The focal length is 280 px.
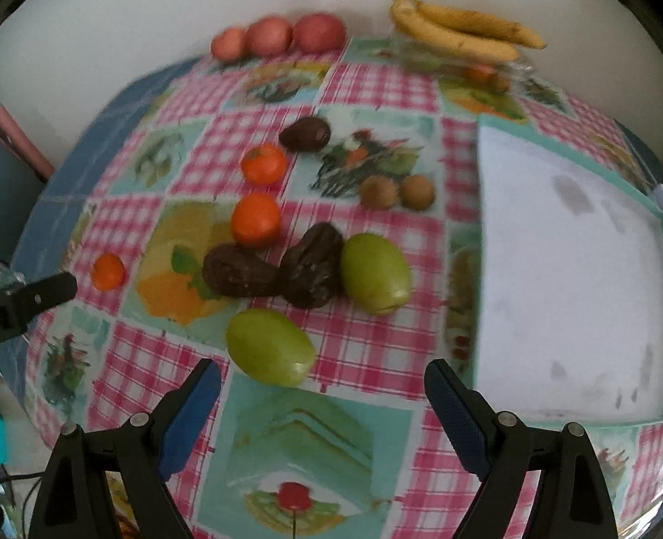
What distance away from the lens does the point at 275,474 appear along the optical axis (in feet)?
0.421

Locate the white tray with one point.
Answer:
[566,292]

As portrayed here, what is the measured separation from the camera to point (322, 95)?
0.848ft

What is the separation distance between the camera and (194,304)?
18.2 centimetres

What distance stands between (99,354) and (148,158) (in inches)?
9.11

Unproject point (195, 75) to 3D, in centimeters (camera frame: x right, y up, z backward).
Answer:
(-22.8, 34.0, -34.8)

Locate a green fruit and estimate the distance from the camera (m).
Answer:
[270, 347], 0.132 m

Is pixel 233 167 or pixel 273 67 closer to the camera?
pixel 233 167

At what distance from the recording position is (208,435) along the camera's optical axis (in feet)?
0.461

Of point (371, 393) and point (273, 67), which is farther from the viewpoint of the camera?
point (273, 67)

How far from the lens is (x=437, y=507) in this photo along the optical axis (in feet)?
0.361

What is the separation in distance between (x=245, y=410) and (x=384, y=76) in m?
0.359

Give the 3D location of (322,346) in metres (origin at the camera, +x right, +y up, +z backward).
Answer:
(-0.005, -0.046, -0.162)

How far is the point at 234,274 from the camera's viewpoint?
15.8 cm

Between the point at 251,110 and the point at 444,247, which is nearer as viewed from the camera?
the point at 444,247

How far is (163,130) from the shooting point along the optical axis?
11.17 inches

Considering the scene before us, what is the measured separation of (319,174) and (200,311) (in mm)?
140

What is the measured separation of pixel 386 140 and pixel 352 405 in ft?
0.696

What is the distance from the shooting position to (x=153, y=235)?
0.213m
